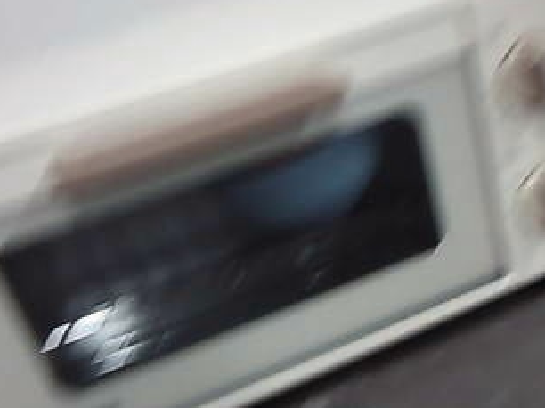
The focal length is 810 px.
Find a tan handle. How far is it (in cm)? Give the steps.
Location: (157, 148)
Endpoints: (53, 178), (344, 91)
Span in the image = √((344 − 53)² + (178 − 91)²) = 304 px
True span ≈ 13.9 cm
Distance = focal length × true span / span in the image = 810 × 13.9 / 304 = 37.0 cm
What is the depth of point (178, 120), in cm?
36.5
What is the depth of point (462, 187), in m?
0.44
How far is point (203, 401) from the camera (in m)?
0.43
